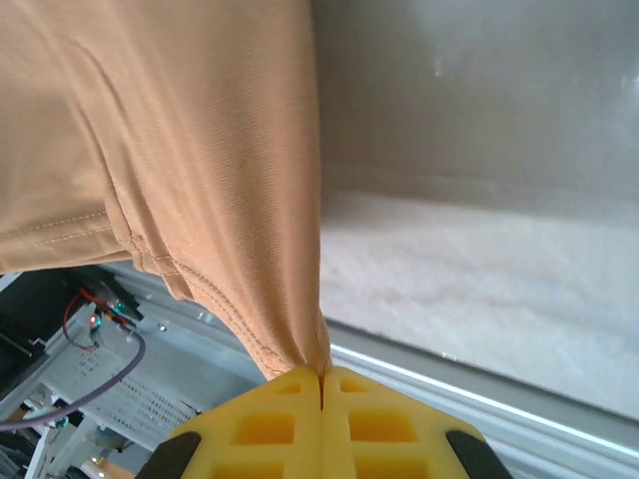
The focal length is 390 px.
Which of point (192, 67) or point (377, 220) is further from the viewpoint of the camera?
point (377, 220)

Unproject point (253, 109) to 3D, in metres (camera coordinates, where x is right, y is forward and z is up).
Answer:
(-0.013, 0.085, 0.029)

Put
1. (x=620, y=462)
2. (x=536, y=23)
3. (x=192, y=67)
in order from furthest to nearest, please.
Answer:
(x=620, y=462) → (x=192, y=67) → (x=536, y=23)

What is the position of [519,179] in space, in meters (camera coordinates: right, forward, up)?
(0.045, 0.086, 0.014)

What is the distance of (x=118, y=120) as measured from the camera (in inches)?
5.13

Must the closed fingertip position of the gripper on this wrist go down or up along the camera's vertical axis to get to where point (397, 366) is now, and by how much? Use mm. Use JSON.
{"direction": "down", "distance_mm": 23}

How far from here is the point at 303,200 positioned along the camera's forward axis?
3.62 inches

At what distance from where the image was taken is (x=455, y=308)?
13.2cm

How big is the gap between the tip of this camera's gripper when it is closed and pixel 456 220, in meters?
0.055

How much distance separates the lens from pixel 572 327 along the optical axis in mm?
112

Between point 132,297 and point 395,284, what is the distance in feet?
0.983

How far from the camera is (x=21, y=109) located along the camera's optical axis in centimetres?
15.6

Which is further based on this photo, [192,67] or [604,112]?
[192,67]

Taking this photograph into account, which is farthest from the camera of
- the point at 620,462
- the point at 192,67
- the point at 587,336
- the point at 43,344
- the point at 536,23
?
the point at 43,344

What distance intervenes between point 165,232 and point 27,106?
2.89 inches

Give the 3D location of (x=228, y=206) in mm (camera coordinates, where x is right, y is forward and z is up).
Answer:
(-22, 99, 9)

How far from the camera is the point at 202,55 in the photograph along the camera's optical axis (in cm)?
8.6

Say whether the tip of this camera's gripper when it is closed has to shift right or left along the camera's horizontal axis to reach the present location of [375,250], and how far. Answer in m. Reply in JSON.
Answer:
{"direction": "right", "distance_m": 0.019}

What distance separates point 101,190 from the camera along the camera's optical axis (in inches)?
6.50

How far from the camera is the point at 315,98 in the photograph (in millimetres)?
85

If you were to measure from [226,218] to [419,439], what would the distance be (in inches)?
2.65

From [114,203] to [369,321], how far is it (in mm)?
119

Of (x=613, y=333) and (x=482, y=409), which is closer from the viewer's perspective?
(x=613, y=333)

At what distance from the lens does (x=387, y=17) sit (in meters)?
0.075

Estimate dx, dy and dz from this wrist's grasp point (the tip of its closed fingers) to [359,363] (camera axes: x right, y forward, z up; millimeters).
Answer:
(21, 101, -26)

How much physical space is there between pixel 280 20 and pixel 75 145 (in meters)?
0.122

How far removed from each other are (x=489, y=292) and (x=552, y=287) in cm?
1.8
